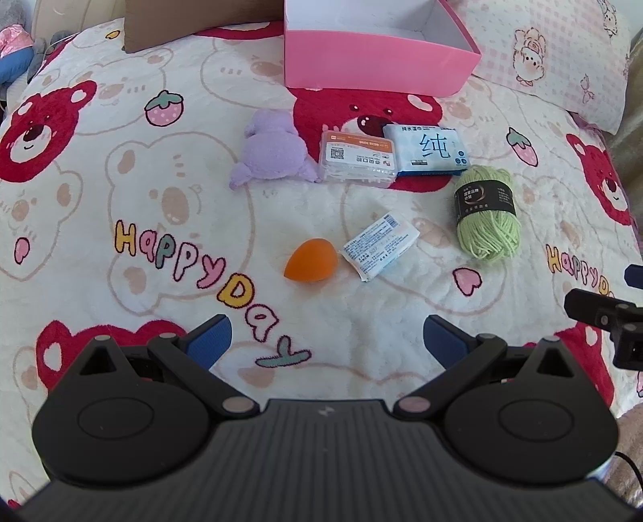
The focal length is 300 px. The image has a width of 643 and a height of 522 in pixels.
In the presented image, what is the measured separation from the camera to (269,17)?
43.7 centimetres

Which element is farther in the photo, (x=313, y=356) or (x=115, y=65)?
(x=115, y=65)

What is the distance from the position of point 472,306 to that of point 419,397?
289 mm

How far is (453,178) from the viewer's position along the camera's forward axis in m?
0.383

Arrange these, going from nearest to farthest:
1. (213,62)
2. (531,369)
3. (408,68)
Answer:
1. (531,369)
2. (408,68)
3. (213,62)

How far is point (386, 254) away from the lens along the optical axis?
0.303m

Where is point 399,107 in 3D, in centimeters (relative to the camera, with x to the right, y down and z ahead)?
(11.4, -21.3, 41.0)

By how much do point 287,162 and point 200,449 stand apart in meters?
0.314

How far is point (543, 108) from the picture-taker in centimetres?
47.3

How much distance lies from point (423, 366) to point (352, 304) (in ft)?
0.330

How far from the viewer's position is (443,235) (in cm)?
34.4

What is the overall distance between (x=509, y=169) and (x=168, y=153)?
501 mm

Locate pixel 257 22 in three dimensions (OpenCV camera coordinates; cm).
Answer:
(-12.9, -43.3, 44.2)

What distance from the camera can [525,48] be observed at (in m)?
0.405

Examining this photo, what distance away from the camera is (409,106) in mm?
415

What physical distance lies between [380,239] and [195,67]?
0.405 metres

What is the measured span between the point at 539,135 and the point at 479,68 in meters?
0.176

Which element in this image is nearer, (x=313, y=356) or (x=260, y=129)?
(x=313, y=356)

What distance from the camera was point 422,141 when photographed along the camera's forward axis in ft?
1.224

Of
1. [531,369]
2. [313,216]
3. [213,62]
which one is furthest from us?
[213,62]

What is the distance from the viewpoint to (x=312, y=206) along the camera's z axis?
337 millimetres

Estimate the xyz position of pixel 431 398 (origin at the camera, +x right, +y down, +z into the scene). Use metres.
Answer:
(0.025, 0.036, 0.061)

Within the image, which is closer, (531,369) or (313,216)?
(531,369)
